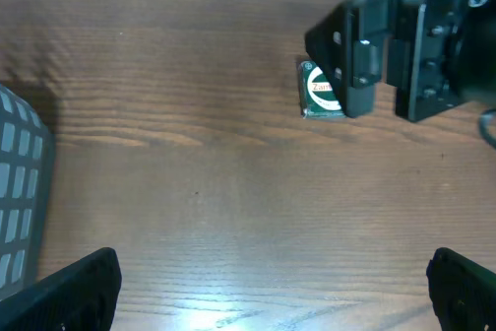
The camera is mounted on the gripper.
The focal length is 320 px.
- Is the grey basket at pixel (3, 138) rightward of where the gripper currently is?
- nope
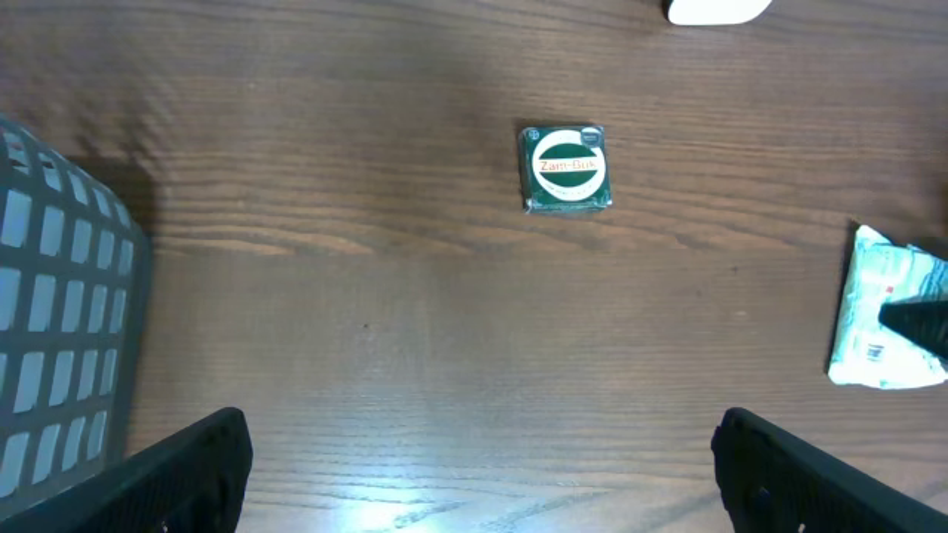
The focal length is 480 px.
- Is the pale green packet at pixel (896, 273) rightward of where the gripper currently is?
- yep
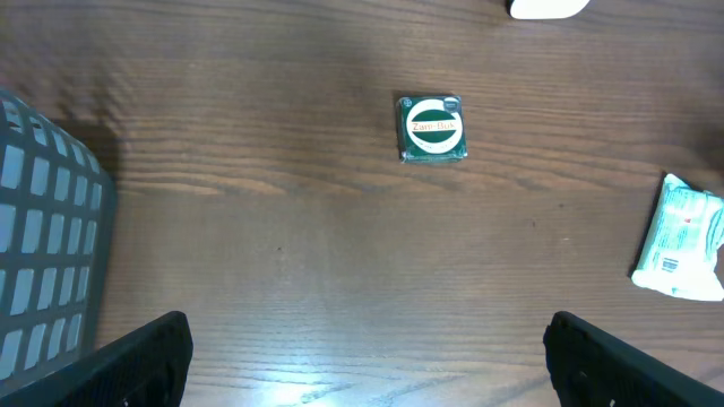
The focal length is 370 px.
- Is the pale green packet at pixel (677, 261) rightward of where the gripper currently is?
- yep
